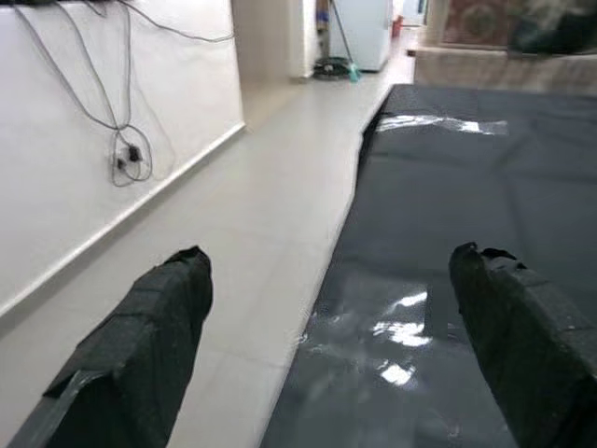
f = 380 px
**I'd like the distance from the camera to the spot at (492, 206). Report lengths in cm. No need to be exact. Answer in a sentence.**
From the viewpoint of this photo, the spot at (492, 206) is 36 cm away.

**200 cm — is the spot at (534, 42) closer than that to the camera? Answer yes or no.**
Yes.

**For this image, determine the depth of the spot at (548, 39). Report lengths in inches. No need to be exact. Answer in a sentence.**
The spot at (548, 39) appears at a camera distance of 37 in.

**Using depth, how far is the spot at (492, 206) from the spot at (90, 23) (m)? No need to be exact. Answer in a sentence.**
The direct distance between the spot at (492, 206) and the spot at (90, 23) works out to 1.38 m.

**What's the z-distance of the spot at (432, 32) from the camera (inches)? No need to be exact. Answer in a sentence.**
The spot at (432, 32) lies at roughly 42 in from the camera.

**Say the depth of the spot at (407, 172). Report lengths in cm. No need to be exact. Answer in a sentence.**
The distance between the lens and the spot at (407, 172) is 42 cm.

